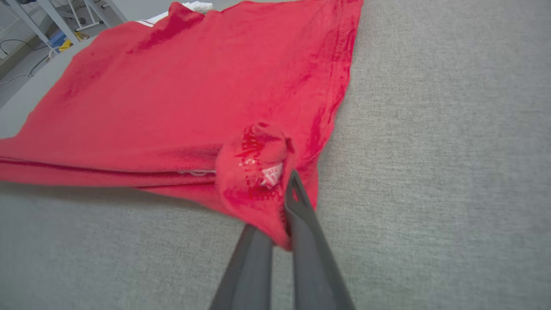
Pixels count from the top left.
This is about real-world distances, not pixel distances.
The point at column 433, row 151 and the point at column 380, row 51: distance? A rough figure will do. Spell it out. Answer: One hundred three millimetres
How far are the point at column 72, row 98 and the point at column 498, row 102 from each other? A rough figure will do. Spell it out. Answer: Four hundred thirty-three millimetres
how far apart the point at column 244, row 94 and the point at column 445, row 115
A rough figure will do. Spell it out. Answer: One hundred fifty-three millimetres
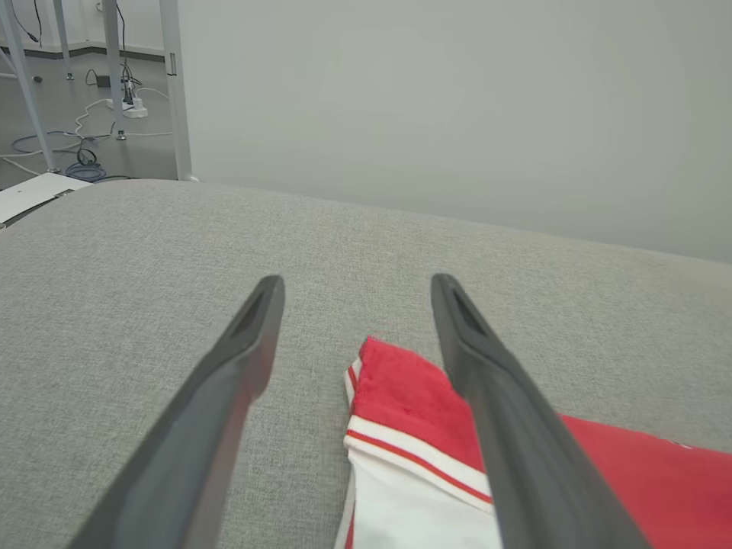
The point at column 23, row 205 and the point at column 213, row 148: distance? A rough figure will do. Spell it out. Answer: Three hundred ninety-two millimetres
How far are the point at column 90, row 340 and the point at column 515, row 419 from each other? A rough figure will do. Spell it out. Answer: Two hundred sixty-five millimetres
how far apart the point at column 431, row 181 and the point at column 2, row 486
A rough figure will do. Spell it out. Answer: Six hundred fifty-six millimetres
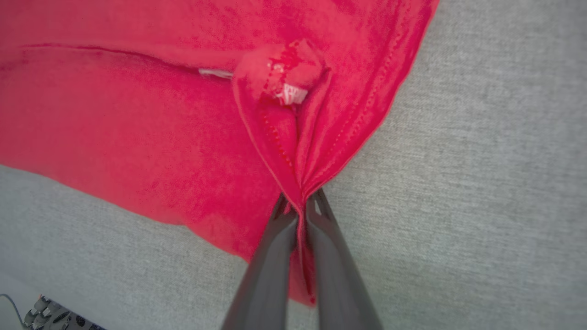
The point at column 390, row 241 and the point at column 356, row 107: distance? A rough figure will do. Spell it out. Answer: Sixty-five millimetres
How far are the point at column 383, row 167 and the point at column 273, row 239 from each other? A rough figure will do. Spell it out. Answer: Sixty-four millimetres
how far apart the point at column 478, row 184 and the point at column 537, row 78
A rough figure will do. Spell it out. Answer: Fifty-four millimetres
